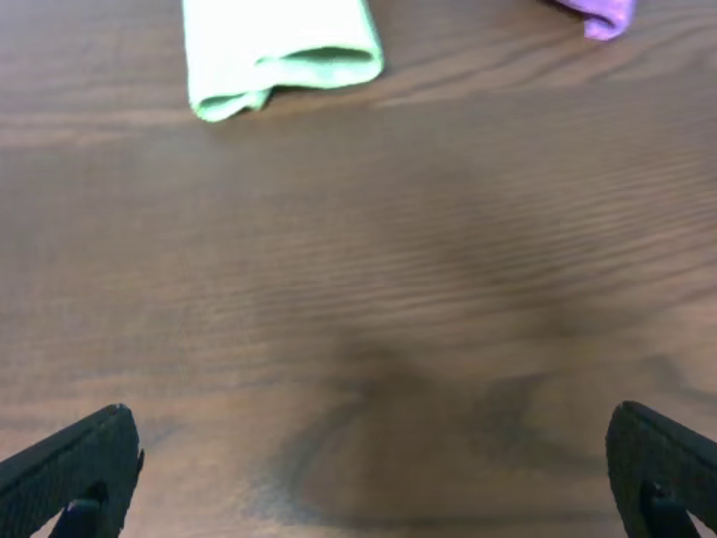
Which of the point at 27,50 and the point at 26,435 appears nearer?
the point at 26,435

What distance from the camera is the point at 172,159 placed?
0.283 m

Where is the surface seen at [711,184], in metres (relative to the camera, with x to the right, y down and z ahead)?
(0.190, -0.045, 0.256)

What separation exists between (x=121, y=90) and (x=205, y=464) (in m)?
0.248

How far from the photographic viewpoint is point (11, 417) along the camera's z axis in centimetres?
21.0

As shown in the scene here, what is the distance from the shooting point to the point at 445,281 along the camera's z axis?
23.4 cm

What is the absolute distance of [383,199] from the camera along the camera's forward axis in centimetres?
26.1

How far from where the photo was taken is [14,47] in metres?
0.346

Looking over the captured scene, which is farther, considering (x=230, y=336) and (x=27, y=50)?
(x=27, y=50)

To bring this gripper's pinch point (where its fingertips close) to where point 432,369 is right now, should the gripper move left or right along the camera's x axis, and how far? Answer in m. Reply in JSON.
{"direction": "right", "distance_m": 0.031}

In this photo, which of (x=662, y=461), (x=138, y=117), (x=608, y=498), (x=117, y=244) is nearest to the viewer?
(x=662, y=461)

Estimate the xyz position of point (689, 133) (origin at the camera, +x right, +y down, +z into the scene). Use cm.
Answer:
(19.2, -7.8, 27.6)

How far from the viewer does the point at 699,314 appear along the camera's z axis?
21.9cm

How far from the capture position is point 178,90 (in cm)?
31.4

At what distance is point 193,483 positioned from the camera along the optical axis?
0.633ft

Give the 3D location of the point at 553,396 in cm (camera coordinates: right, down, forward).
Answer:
(8.2, 5.4, 20.3)

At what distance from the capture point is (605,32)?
32.1 centimetres

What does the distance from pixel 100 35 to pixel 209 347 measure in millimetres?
268

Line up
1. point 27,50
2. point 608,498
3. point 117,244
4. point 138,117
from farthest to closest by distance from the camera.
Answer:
1. point 27,50
2. point 138,117
3. point 117,244
4. point 608,498

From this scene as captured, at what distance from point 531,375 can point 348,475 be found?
0.088 m

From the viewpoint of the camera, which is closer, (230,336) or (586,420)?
(586,420)

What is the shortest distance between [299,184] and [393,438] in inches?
5.67

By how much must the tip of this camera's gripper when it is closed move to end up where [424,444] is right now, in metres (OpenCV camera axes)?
(0.026, 0.037, 0.101)

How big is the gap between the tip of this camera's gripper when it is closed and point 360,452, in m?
0.109

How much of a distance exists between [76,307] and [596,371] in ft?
0.798

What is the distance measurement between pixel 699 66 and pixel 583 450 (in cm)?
26.5

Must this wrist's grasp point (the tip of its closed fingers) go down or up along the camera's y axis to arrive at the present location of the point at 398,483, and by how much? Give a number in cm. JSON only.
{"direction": "down", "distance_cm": 4.9}
